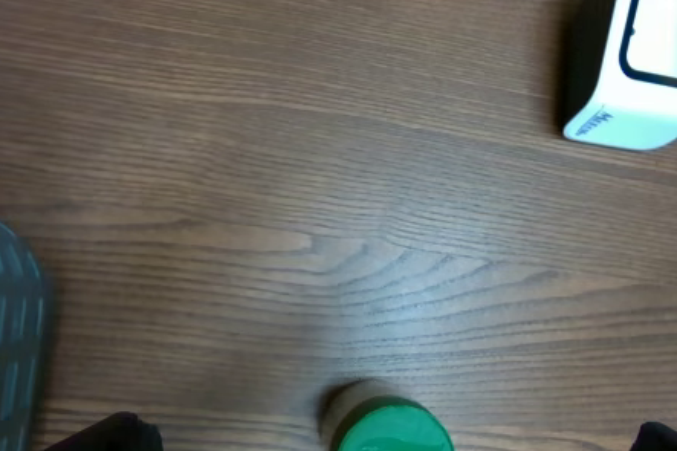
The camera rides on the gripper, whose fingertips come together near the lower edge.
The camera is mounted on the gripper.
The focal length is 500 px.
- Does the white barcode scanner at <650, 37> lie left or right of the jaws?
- Right.
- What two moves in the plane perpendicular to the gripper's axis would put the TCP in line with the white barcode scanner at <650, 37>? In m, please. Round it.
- 0.17 m right; 0.07 m up.
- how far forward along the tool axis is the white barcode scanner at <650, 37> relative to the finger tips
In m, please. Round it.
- 0.29 m.
